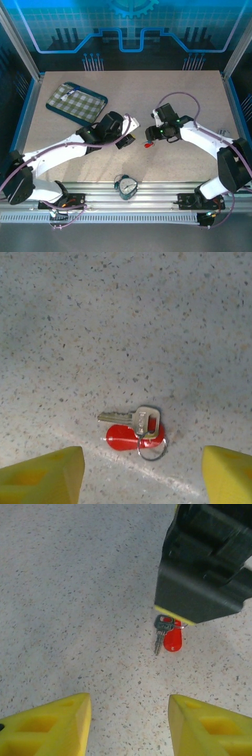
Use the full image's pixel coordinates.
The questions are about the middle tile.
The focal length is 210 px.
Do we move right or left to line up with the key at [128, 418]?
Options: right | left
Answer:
left
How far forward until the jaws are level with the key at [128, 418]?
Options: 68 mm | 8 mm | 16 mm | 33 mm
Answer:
68 mm
